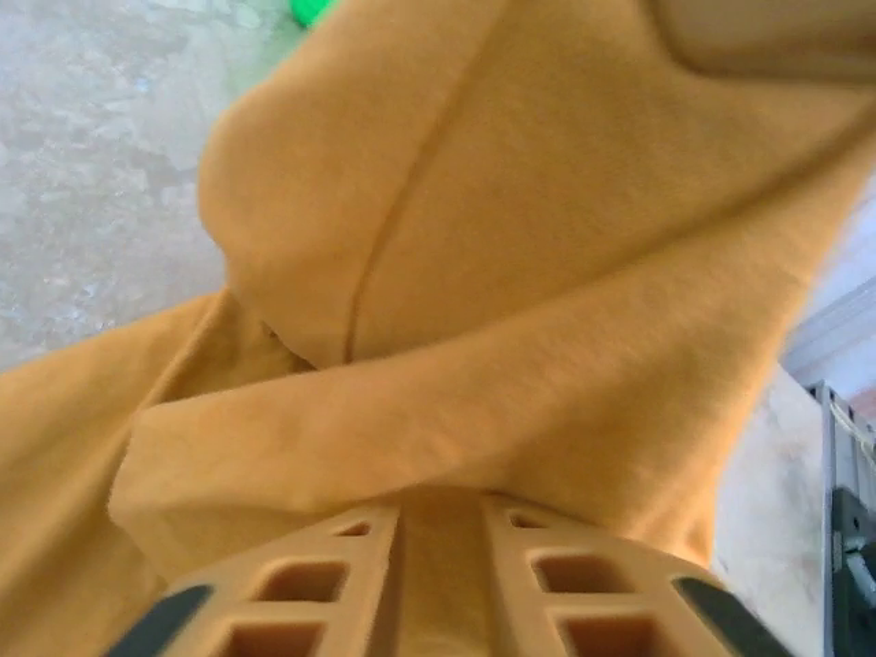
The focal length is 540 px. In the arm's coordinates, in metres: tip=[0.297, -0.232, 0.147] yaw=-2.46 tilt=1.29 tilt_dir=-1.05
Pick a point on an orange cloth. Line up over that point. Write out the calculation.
Orange cloth: at (597, 327)
Going straight down, the gripper lands at: (437, 519)
Gap right in the picture ≈ -0.005 m, after correcting for the viewing angle (in raw pixels, the point is right of the landing spot)
Gap up in the picture ≈ 0.003 m
Picture right, in the arm's axes = (cos(yaw), sin(yaw)) = (cos(-2.46), sin(-2.46)) = (-0.777, -0.630)
Picture up, in the arm's axes = (-sin(yaw), cos(yaw)) = (0.630, -0.777)
Move = gap right · picture right + gap up · picture up = -0.005 · (-0.777, -0.630) + 0.003 · (0.630, -0.777) = (0.006, 0.001) m
New position = tip + move = (0.297, -0.232) + (0.006, 0.001) = (0.303, -0.231) m
Length of the move = √(0.006² + 0.001²) = 0.006 m
Lined up before moving (within 0.02 m)? 0.006 < 0.02, so yes
